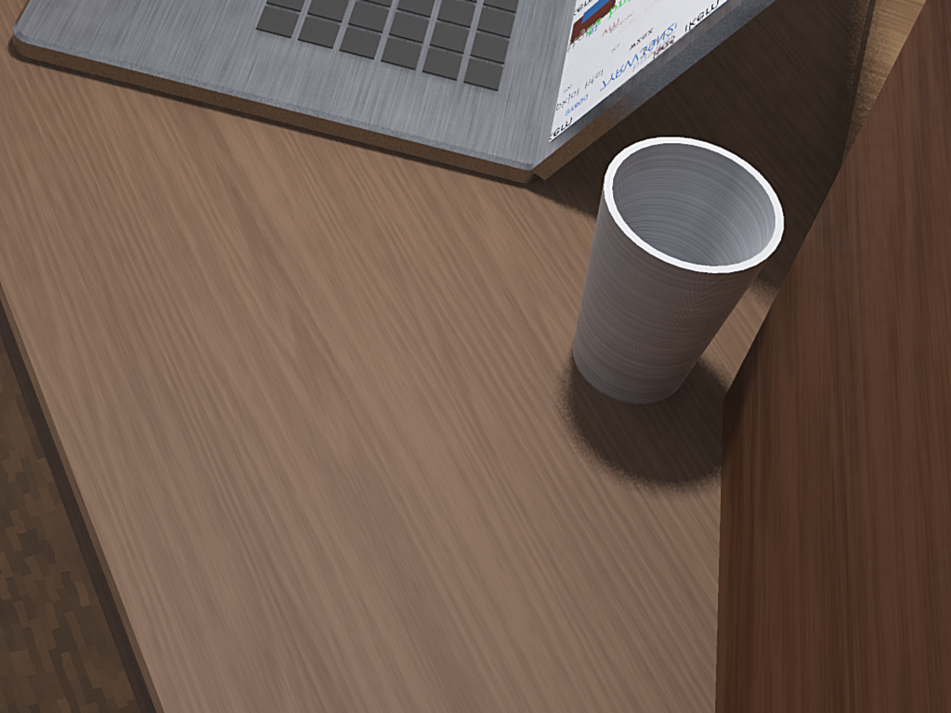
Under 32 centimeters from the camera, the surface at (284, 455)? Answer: no
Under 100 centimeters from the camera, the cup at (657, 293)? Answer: yes
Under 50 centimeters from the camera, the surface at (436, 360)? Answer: no
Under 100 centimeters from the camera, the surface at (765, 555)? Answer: yes
